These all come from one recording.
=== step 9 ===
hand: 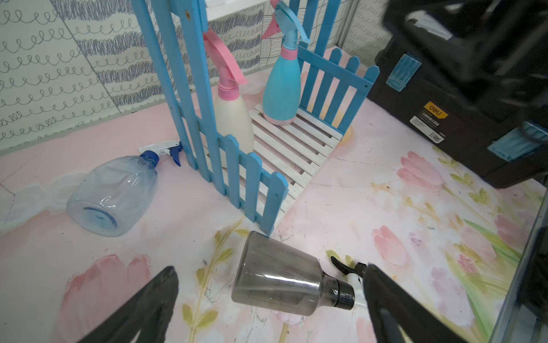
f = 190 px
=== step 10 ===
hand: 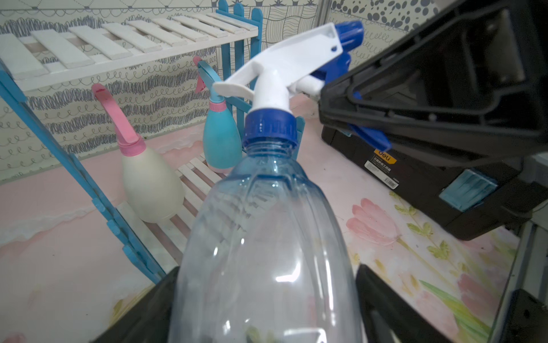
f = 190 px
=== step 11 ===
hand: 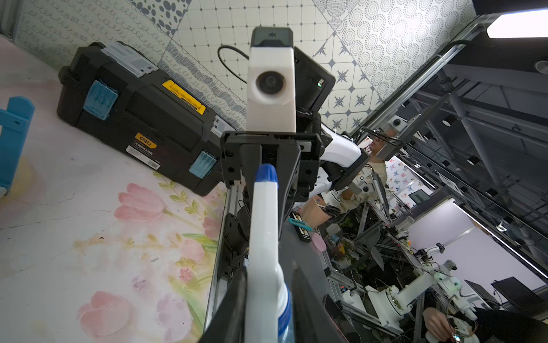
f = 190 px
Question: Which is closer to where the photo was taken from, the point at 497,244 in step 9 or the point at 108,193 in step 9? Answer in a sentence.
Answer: The point at 108,193 in step 9 is nearer the lens.

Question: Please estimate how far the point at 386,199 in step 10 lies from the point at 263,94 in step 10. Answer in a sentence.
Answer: My estimate is 18.3 inches.

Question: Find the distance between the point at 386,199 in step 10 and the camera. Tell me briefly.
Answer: Roughly 17.9 inches.

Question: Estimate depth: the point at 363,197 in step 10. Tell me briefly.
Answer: Roughly 17.8 inches from the viewpoint.

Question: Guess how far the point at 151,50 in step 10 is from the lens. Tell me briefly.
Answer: 7.8 inches.

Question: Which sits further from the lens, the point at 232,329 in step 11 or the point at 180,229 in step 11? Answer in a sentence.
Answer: That would be the point at 180,229 in step 11.

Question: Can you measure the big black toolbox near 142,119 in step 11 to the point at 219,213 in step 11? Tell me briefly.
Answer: Close to 12.7 inches.

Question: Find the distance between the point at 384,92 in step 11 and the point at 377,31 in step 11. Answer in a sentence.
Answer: It's about 7.5 inches.

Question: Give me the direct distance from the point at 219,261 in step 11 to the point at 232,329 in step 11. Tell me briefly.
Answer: About 19.1 inches apart.

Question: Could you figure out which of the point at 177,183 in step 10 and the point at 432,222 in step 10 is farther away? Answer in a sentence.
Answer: That's the point at 432,222 in step 10.

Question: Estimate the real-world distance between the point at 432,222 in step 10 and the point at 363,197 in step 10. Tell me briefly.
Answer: Looks like 5.9 inches.

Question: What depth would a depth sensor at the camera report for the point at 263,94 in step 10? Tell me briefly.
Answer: Approximately 3.9 inches.

